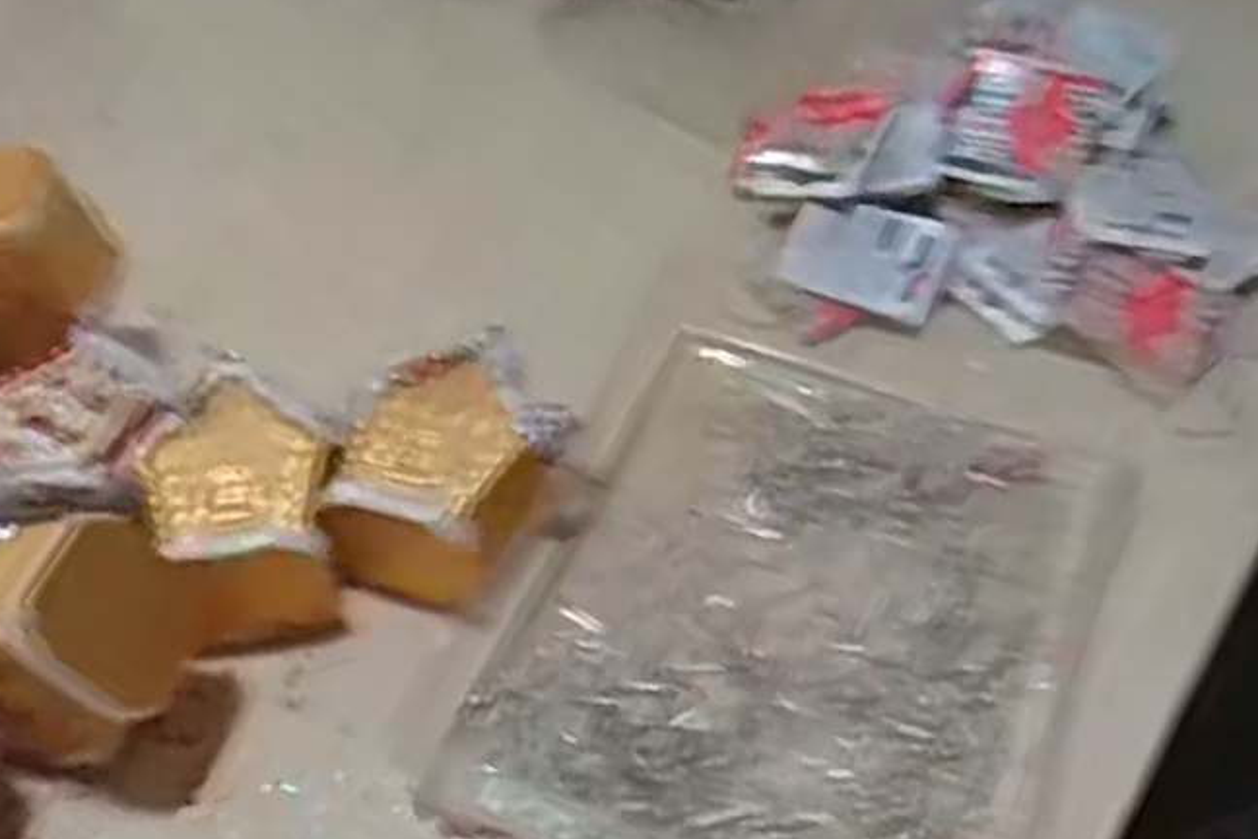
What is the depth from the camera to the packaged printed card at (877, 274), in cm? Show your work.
Edge pixels: (790, 227), (945, 280)
True span across the line of sight ≈ 6.1 cm
Span in the image = sqrt((945 - 790)^2 + (280 - 227)^2) = 164 px
Focal length ≈ 1410 px
Distance = focal length * true span / span in the image = 1410 * 6.1 / 164 = 52.4 cm
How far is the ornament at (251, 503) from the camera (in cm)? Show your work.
Edge pixels: (234, 357), (234, 649)
True span across the line of sight ≈ 9.1 cm
Span in the image = 649 - 357 = 292 px
Distance = focal length * true span / span in the image = 1410 * 9.1 / 292 = 43.9 cm
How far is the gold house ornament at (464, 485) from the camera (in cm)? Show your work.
Edge pixels: (502, 330), (380, 592)
True span across the line of sight ≈ 9.2 cm
Span in the image = sqrt((502 - 380)^2 + (592 - 330)^2) = 289 px
Distance = focal length * true span / span in the image = 1410 * 9.2 / 289 = 44.9 cm
